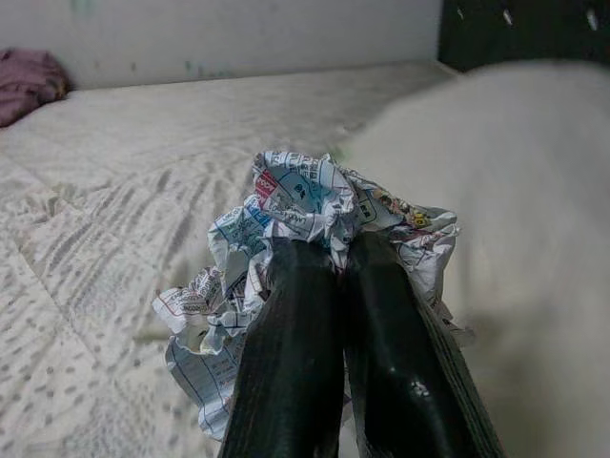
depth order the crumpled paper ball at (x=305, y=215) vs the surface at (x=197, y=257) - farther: The surface at (x=197, y=257).
